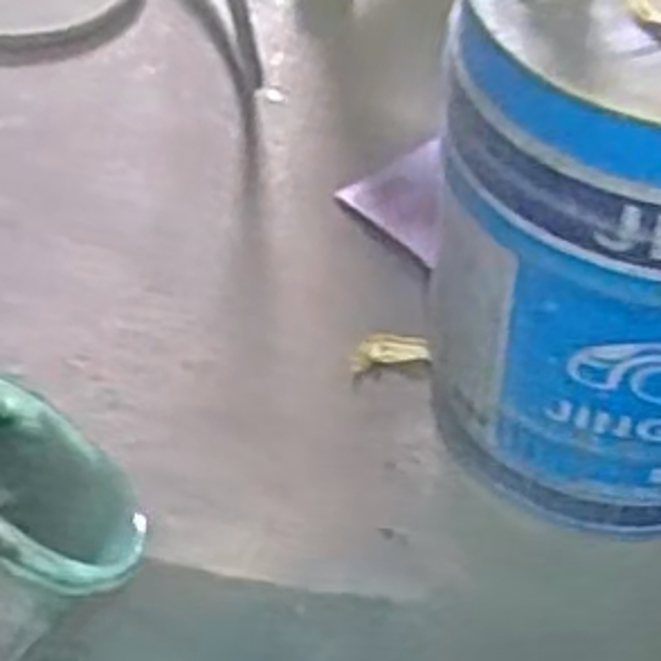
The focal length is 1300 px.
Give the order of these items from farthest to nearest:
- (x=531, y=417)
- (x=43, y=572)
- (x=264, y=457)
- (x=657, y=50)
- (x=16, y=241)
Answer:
(x=16, y=241)
(x=264, y=457)
(x=531, y=417)
(x=657, y=50)
(x=43, y=572)

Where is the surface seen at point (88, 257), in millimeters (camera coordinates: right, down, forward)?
(-199, -59, 1089)

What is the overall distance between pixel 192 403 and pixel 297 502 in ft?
0.428

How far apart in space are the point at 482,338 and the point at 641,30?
218 mm

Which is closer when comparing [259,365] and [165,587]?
[165,587]

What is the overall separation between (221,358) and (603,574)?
341 mm

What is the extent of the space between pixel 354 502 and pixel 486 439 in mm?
104

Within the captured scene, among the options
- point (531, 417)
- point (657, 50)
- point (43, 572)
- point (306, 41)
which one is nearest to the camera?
point (43, 572)

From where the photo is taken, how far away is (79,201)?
113.4cm

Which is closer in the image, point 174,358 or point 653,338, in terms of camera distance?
point 653,338

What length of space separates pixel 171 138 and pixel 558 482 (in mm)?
512

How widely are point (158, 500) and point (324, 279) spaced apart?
25.8 cm

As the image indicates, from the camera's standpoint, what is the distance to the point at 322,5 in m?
1.348

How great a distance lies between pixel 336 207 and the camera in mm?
1116

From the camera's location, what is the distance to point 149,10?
4.177 ft

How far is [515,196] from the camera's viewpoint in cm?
71.2

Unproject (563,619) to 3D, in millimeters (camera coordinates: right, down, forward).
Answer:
(156, 193, 851)

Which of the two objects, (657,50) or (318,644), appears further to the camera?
(318,644)

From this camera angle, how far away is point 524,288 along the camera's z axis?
0.749 metres

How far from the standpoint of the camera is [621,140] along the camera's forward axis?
645mm

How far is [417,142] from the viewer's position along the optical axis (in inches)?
45.65

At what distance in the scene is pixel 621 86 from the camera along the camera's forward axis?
25.86 inches

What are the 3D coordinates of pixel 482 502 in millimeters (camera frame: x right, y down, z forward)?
(105, 119, 887)
